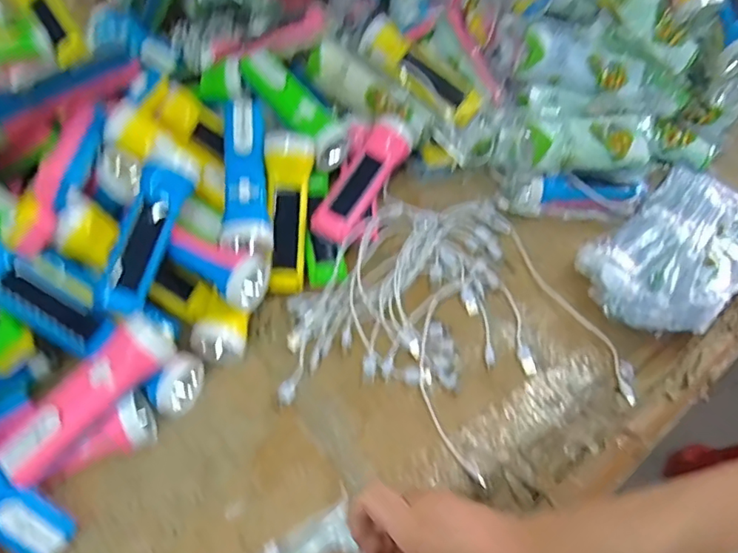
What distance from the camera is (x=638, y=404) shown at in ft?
1.90

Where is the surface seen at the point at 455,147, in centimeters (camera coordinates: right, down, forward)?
(10.1, -15.0, 64.1)

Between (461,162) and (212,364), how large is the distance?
0.36m

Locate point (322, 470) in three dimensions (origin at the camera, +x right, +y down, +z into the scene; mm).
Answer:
(-45, 188, 533)

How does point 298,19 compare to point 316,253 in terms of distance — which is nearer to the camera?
point 316,253

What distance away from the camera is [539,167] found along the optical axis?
63.7cm

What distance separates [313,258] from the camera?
2.000 feet

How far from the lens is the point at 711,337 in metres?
0.61

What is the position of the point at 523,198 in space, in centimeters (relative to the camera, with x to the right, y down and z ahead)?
(18.8, -9.5, 66.9)

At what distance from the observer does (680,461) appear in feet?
4.04

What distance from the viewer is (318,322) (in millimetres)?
594

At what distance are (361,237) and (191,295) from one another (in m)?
0.19

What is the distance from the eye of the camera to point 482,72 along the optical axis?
678 mm

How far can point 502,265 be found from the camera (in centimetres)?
65.3

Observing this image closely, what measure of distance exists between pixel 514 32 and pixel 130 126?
1.538ft

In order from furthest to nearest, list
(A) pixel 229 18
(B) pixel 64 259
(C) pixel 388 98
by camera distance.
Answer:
(A) pixel 229 18 > (C) pixel 388 98 > (B) pixel 64 259

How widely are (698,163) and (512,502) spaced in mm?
522

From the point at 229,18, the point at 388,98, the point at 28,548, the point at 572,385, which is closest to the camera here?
the point at 28,548

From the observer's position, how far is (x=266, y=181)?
1.916ft

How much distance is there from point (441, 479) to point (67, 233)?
0.42m

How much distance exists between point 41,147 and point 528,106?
0.55 m

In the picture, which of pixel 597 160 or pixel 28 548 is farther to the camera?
pixel 597 160

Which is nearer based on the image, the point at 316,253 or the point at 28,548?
the point at 28,548
